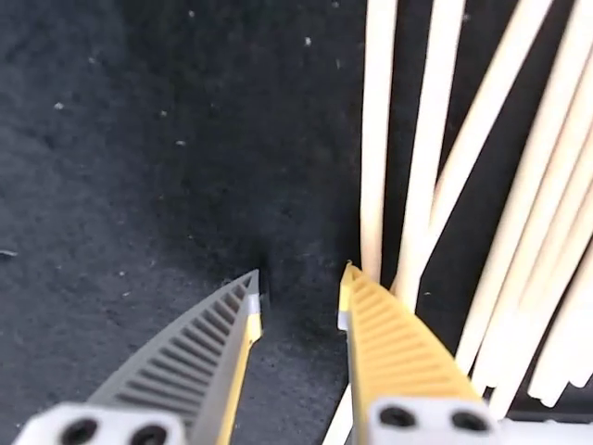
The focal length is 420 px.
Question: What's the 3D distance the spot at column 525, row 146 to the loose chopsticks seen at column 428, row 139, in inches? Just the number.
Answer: 1.0

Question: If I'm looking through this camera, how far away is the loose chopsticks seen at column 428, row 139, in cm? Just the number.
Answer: 10.2

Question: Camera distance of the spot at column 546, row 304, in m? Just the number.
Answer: 0.124

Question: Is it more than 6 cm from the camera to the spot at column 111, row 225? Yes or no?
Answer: Yes.

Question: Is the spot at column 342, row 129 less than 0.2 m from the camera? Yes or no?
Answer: Yes.

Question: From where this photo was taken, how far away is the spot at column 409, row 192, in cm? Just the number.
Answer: 11.0

